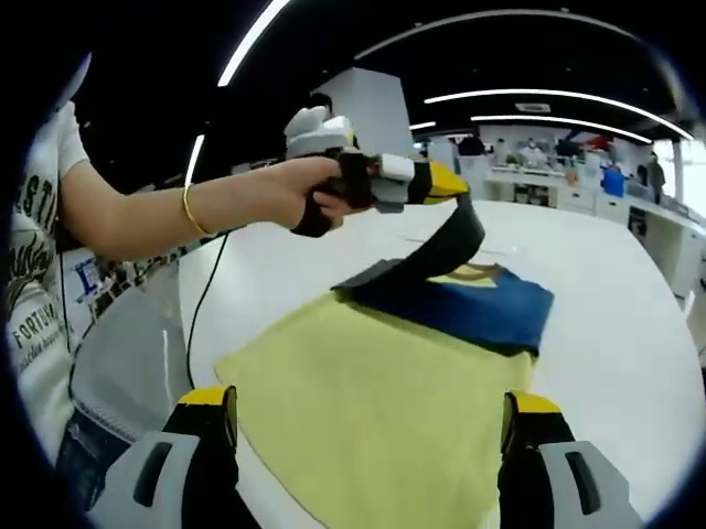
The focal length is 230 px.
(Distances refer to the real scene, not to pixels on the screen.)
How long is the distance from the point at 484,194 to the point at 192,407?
8.500 feet

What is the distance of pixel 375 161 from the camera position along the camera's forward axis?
0.604 ft

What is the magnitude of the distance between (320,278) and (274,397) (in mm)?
296

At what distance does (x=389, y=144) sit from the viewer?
110.89 inches

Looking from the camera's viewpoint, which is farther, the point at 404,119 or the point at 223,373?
the point at 404,119

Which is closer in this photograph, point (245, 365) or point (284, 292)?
point (245, 365)

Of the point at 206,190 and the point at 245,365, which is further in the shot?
the point at 245,365

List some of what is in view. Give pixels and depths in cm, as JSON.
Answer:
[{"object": "garment", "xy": [374, 386], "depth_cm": 22.4}]

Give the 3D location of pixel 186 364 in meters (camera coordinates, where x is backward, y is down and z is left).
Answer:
(-0.292, 0.135, 0.299)

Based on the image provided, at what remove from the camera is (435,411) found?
0.18 m

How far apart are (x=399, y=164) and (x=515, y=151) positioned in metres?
6.50

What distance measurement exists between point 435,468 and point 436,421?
46 mm

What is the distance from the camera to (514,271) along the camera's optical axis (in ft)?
1.20

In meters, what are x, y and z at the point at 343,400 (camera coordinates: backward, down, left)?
(-0.214, 0.117, 0.022)

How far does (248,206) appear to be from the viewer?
0.17 m

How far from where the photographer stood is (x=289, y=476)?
0.464 ft

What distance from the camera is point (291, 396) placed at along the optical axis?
22.6 centimetres

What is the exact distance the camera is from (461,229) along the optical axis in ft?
0.75
